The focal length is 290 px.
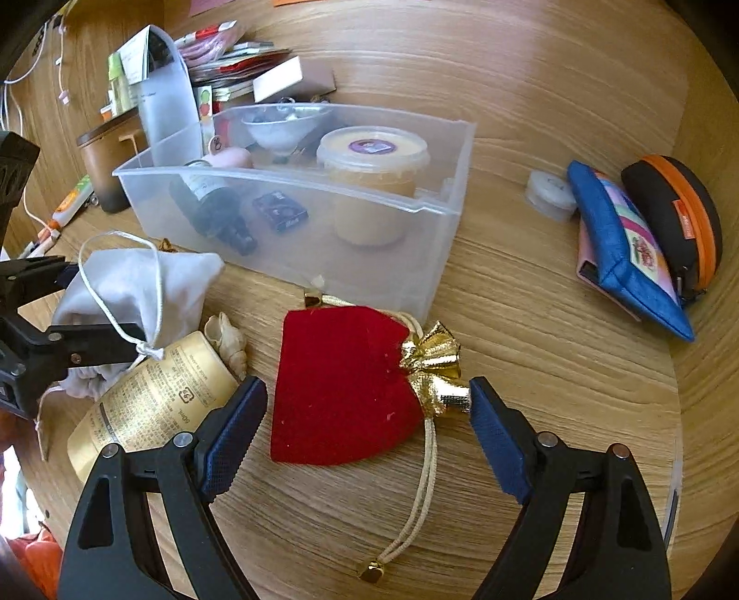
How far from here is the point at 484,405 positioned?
9.0 cm

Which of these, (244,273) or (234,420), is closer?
(234,420)

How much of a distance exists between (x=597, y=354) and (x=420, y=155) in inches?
6.88

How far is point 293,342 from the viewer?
0.439 feet

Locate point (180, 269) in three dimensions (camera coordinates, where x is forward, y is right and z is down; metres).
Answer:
(0.118, -0.089, -0.019)

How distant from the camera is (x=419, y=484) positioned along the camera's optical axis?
10.3 centimetres

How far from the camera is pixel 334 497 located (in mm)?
99

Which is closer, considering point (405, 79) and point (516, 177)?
point (405, 79)

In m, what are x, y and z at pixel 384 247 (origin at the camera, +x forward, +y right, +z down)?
(0.118, 0.008, -0.025)

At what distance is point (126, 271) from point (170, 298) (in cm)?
2.7

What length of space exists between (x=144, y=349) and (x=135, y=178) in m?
0.14

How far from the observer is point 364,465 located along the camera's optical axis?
109 millimetres

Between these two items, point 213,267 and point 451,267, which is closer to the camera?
point 213,267

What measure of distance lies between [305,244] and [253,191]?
0.04 m

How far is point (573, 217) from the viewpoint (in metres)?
0.25

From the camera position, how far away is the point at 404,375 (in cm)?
11.0

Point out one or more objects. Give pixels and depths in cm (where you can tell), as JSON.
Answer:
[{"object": "blue pouch", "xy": [623, 245]}, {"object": "shell", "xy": [226, 342], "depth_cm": 12.7}, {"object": "black-and-orange case", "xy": [674, 213]}, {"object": "gold tube", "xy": [152, 402], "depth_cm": 9.2}, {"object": "red velvet pouch", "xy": [341, 383], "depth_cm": 11.7}]

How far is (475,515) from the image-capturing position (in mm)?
93
